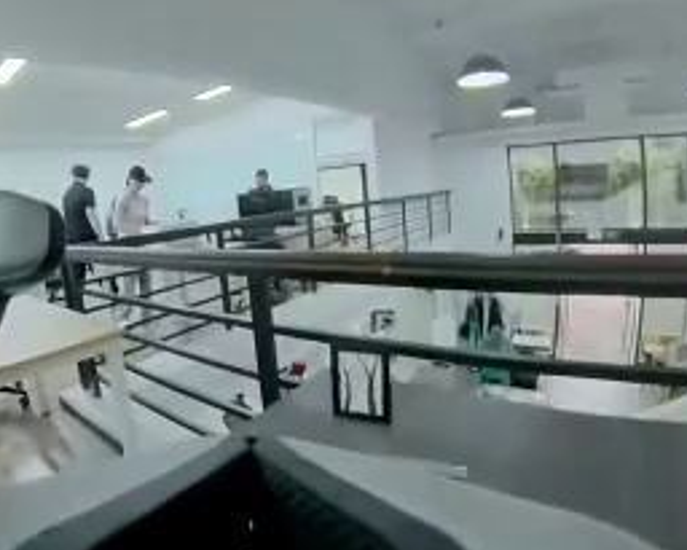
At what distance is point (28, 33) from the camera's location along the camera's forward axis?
4.913 feet

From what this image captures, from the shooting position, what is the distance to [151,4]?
206.0 centimetres

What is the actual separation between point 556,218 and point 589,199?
592 millimetres

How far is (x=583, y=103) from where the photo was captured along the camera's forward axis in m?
5.510

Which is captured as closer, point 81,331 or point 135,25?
point 81,331

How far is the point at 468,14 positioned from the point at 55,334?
5.381 meters

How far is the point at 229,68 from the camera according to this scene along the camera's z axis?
8.979ft

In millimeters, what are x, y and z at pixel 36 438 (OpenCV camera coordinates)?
(-1604, 940, 1732)

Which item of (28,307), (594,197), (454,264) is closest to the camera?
(454,264)

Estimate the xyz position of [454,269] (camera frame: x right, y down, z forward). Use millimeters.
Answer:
(241, -10, 884)

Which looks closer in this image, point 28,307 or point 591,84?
point 28,307

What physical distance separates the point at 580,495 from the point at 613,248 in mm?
6961

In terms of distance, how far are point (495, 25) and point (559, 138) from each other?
2.268 m

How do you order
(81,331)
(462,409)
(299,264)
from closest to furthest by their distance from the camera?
(462,409)
(299,264)
(81,331)

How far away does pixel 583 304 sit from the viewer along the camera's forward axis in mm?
6012

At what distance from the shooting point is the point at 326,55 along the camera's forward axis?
3.689 m

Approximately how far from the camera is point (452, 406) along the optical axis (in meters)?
0.790

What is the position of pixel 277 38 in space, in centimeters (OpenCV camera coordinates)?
(-50.5, -202.6, 309.8)

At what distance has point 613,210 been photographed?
6.010 metres

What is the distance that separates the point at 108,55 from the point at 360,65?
9.880ft

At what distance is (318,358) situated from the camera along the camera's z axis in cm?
411.4

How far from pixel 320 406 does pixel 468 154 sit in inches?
258.93

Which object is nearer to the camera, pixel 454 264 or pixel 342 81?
pixel 454 264
